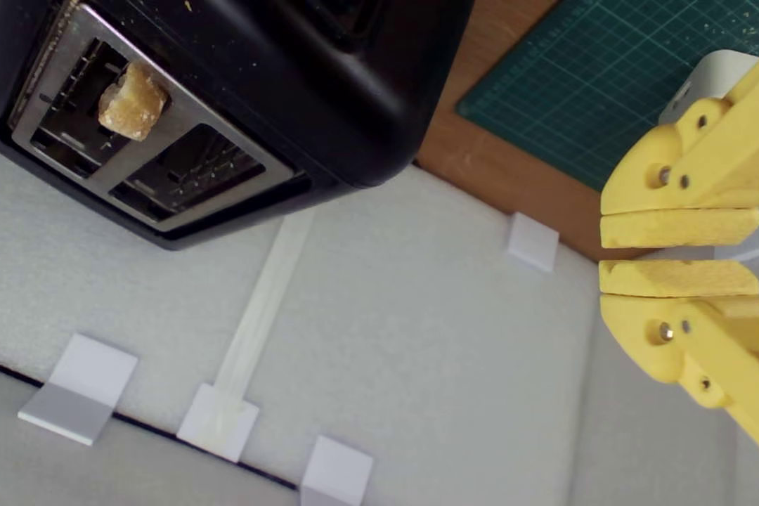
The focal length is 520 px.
Operator: To centre the white block at x=532, y=236 in the frame, would a right or left pan of the camera help?
Robot: right
Operator: If the toaster were pushed toward the left edge of the photo, would it get horizontally farther from the white block at x=532, y=236?
Robot: yes
Operator: If the arm drove the camera straight at either of the toaster or the white block at x=532, y=236 at the same speed, which would leave more time to stop before impact?
Robot: the white block
Operator: If you index the photo as a matrix with rows counted from the top, does the toaster sit in an earlier row than the white block at x=532, y=236?
Robot: yes
Operator: Would the white block at x=532, y=236 need a longer hook than the toaster to pull it in to the camera?
Robot: yes
